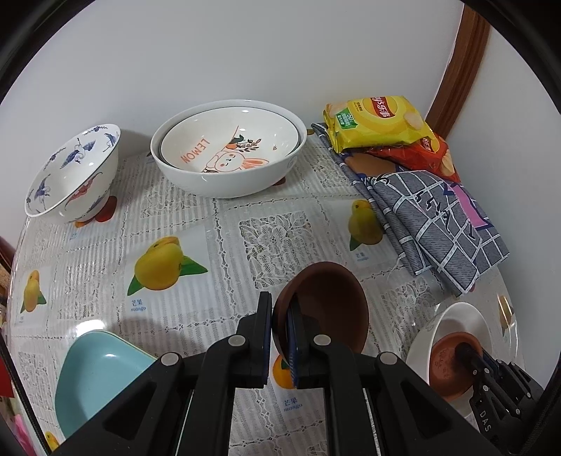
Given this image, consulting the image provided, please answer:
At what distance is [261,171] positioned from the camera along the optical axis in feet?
0.658

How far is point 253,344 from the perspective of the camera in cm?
7.6

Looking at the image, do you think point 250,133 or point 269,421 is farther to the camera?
point 250,133

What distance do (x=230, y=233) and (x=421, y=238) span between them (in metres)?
0.215

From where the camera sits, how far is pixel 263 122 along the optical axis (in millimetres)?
291

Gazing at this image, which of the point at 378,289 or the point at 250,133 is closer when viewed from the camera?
the point at 378,289

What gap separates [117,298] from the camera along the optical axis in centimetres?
17.5

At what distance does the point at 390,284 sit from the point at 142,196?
1.096 feet

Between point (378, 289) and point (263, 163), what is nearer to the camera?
point (378, 289)

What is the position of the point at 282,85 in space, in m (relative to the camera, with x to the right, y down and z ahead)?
(0.008, -0.269, 0.295)

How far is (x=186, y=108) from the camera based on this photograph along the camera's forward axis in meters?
0.278

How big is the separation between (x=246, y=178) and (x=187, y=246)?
9.3 cm

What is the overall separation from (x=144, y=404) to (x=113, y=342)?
134 mm

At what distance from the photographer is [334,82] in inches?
12.05

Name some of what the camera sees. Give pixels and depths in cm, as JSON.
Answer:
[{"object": "dark brown dish", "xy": [326, 309], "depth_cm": 13.4}, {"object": "tablecloth", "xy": [217, 224], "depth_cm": 23.3}]

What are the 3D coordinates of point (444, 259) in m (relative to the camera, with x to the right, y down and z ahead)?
(0.181, 0.016, 0.182)

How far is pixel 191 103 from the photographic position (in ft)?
0.899

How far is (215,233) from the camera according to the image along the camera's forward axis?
0.227 meters
